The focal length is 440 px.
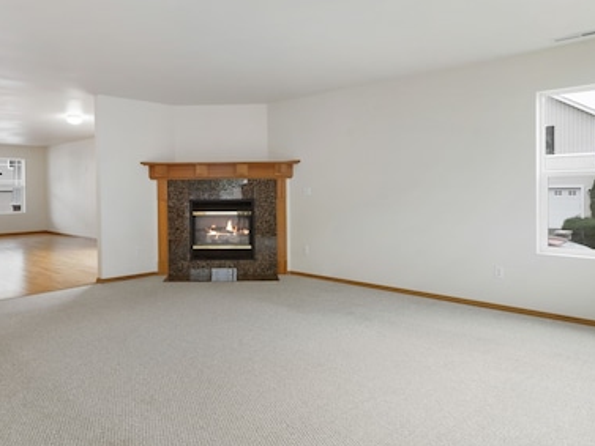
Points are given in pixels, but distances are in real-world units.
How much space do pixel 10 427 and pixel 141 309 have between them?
85.0 inches

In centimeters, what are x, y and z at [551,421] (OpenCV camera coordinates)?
(121, 96, 243)

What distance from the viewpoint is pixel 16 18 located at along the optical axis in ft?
8.86

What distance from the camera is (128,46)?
3452 millimetres

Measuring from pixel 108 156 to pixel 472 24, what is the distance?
13.6 feet

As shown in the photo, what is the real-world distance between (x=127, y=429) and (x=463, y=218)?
3.70 meters

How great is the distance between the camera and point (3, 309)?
4.04 meters

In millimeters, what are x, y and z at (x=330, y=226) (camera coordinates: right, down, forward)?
(378, 26, 5697)

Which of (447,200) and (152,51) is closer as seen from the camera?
(152,51)

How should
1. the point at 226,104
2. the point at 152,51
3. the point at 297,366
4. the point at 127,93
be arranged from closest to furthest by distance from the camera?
1. the point at 297,366
2. the point at 152,51
3. the point at 127,93
4. the point at 226,104

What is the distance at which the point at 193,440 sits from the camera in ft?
6.74

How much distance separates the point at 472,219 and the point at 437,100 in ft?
4.14

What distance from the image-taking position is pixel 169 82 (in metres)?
4.73

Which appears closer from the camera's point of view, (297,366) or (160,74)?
(297,366)

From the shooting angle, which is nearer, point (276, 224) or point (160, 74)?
point (160, 74)

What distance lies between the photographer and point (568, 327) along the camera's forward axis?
4049 mm

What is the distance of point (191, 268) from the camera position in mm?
5903

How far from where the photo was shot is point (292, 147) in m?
5.99

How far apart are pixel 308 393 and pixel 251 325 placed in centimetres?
130

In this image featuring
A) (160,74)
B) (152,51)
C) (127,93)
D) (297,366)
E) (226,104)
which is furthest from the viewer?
(226,104)

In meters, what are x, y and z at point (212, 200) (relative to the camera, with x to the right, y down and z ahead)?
(-1.19, -0.31, 5.96)

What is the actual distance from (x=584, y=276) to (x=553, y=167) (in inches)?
37.7

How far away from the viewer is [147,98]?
5475 millimetres
